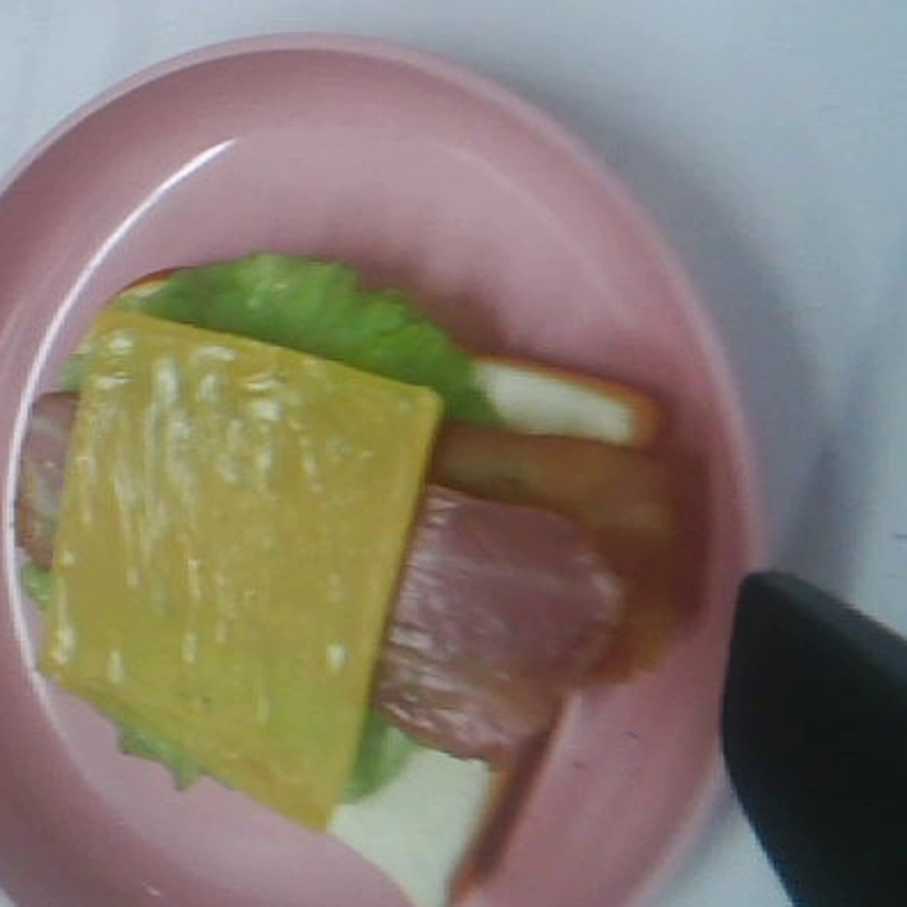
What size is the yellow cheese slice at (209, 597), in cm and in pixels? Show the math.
Physical size ≈ 8.8 cm
Edges: (173, 742), (273, 348)
Size in pixels = √((273 - 173)² + (742 - 348)²) = 406 px
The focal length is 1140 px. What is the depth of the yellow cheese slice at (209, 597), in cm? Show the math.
Depth = focal length × physical size / size in pixels = 1140 × 8.8 / 406 = 24.7 cm
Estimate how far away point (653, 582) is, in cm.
21.0
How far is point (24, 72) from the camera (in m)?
0.31
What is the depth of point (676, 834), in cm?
20.4
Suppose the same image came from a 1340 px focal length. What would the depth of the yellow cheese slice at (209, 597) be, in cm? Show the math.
Depth = focal length × physical size / size in pixels = 1340 × 8.8 / 406 = 29.0 cm
